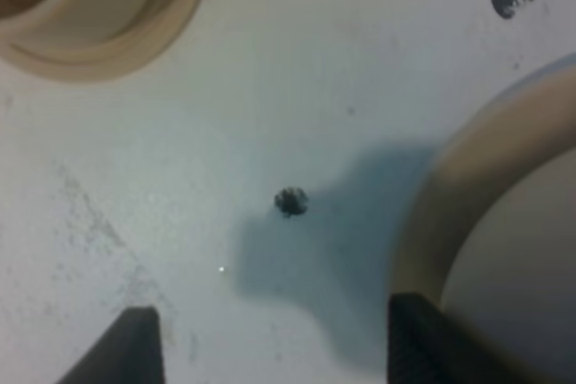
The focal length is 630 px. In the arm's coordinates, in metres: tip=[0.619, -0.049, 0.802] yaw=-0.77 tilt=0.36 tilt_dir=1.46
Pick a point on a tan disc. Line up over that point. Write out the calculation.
Tan disc: pixel (159, 24)
Where the gripper would land: (290, 267)
Error right in the picture ≈ -0.034 m
Error up in the picture ≈ 0.061 m
Picture right, in the arm's axes = (cos(yaw), sin(yaw)) = (cos(-0.77), sin(-0.77)) = (0.718, -0.696)
Picture up, in the arm's axes = (-sin(yaw), cos(yaw)) = (0.696, 0.718)
Move = error right × picture right + error up × picture up = -0.034 × (0.718, -0.696) + 0.061 × (0.696, 0.718) = (0.018, 0.067) m
New position = tip + move = (0.619, -0.049) + (0.018, 0.067) = (0.637, 0.018) m
Distance to move = √(0.018² + 0.067²) = 0.069 m
Lined up before moving (within 0.02 m)? 0.069 ≥ 0.02, so no
